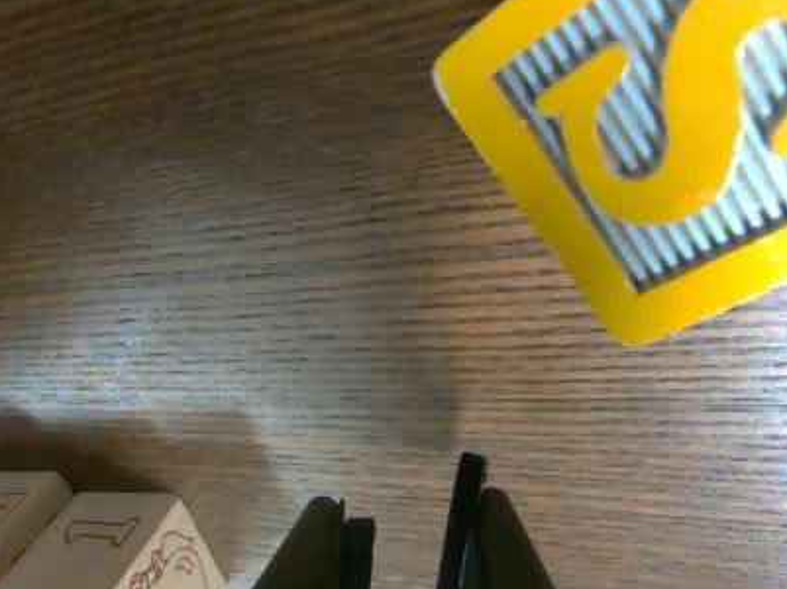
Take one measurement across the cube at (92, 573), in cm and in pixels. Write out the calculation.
Real size ≈ 4.3 cm
Edge pixels: (8, 573), (218, 573)
Size in the image = 218 − 8 = 210 px
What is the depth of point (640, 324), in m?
0.056
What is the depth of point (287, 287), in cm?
10.3
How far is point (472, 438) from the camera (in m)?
0.107
